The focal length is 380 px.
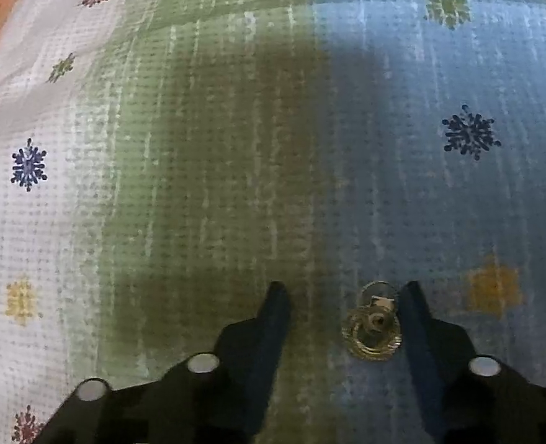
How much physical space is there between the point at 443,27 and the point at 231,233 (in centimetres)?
12.1

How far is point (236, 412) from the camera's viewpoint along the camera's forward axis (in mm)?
71

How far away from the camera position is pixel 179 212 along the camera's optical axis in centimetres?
13.6

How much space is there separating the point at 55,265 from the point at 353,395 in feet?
0.407

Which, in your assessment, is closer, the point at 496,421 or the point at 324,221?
the point at 496,421

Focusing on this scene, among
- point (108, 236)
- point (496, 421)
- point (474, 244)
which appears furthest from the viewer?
point (108, 236)

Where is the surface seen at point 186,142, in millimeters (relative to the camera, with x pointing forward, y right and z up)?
(143, -34, 30)

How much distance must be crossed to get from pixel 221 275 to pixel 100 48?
0.133 m

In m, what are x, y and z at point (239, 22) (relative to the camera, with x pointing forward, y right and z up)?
(0.154, -0.018, 0.088)

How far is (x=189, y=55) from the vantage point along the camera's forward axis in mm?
154

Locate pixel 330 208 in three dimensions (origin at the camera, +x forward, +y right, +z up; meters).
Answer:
(0.129, 0.019, 0.004)

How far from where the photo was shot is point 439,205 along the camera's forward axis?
0.123m

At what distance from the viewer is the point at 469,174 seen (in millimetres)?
123

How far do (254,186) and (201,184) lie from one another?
0.020 m

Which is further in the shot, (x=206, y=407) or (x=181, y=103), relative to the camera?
(x=181, y=103)

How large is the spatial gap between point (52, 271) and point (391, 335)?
0.436ft

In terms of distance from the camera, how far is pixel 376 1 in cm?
14.3

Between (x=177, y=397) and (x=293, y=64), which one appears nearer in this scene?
(x=177, y=397)

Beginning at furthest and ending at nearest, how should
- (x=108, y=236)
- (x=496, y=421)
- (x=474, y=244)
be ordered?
(x=108, y=236) > (x=474, y=244) > (x=496, y=421)

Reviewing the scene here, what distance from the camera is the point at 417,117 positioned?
13.1cm

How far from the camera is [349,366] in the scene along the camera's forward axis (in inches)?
4.51

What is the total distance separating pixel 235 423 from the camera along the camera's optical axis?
68 millimetres
